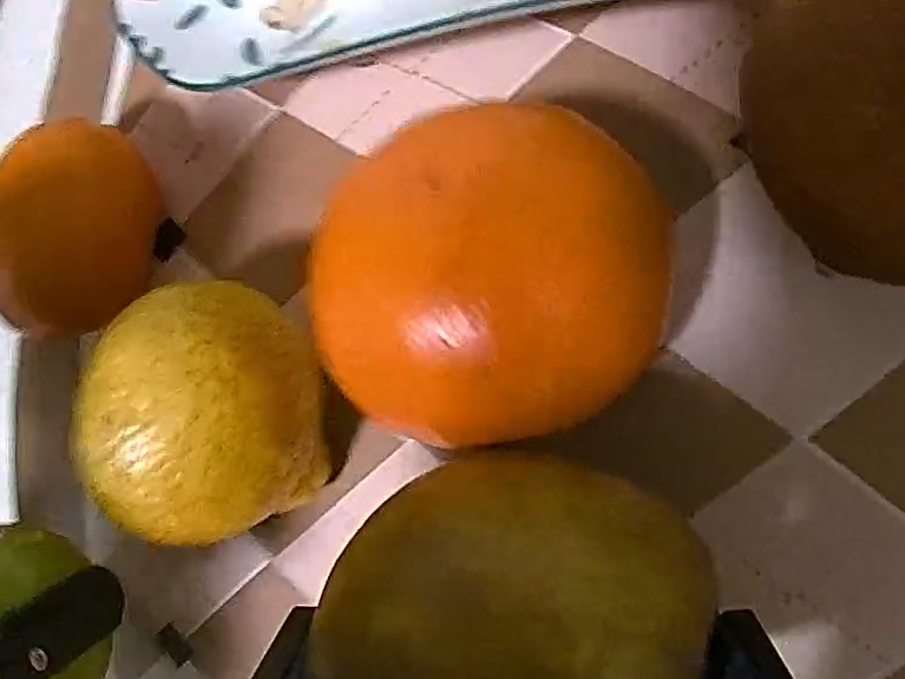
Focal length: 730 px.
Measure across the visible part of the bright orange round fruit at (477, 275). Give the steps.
Physical span ≈ 5.9 cm
Edges: (307, 275), (671, 275)
Apparent span = 671 - 307 = 364 px
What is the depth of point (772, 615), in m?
0.133
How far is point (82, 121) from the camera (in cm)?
16.4
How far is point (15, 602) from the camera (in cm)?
14.5
